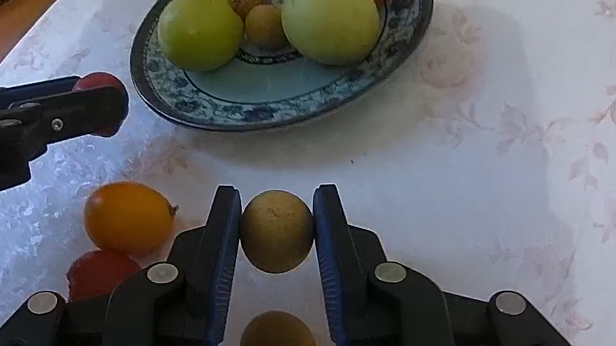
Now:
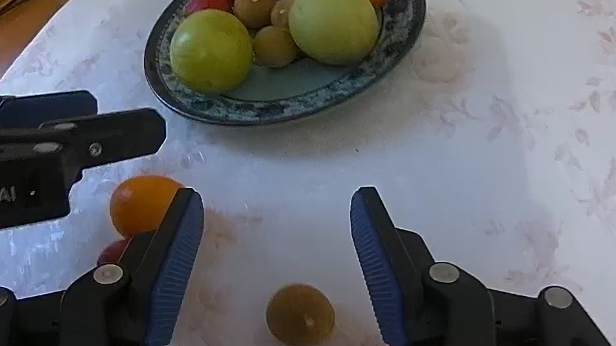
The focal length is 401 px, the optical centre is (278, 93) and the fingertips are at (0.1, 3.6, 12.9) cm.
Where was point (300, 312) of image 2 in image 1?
out of view
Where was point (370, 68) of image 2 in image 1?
[370, 69]
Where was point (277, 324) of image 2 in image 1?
out of view
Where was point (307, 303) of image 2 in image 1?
[284, 335]
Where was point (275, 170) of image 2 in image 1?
[262, 180]
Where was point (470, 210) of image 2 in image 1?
[473, 232]
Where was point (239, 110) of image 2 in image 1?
[226, 113]
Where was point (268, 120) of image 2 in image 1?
[256, 125]
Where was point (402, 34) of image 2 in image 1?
[406, 32]
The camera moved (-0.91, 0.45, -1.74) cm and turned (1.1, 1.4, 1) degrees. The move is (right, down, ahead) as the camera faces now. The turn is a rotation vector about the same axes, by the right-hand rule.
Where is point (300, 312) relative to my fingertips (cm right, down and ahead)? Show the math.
Same point in image 1: out of view, so can't triangulate
Depth ≈ 12.0 cm
Right of the camera ≈ 0.7 cm
Down from the camera ≈ 7.3 cm
From the fingertips = (right, down, depth) - fingertips = (0.7, 7.3, 12.0) - (0.1, 3.6, 12.9) = (0.6, 3.7, -0.9) cm
Would the fingertips close on that exact spot? no
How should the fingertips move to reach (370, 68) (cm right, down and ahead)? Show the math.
Same point in image 1: (370, 69)
Lens distortion: small
Without the rotation = (370, 69) rotated by (-1.1, -1.4, -1) degrees = (359, 75)
Disparity in x = 359 - 370 = -11 px
Pixels from centre = 359 - 278 = 81 px
Depth = (focal length × move right - pixels from centre × move ahead) / disparity = (401 × (-0.91) - 81 × (-1.74)) / (-11) = (-364.91 - (-140.94)) / (-11) = -223.97 / (-11) = 20.4 cm
Right of the camera = (x - centre x) × depth / focal length = (370 - 278) × 20.4 / 401 = 4.7 cm
Down from the camera = (y - centre y) × depth / focal length = (68 - 93) × 20.4 / 401 = -1.3 cm
From the fingertips = (right, down, depth) - fingertips = (4.7, -1.3, 20.4) - (0.1, 3.6, 12.9) = (4.6, -4.9, 7.5) cm
Would the fingertips close on that exact spot? no
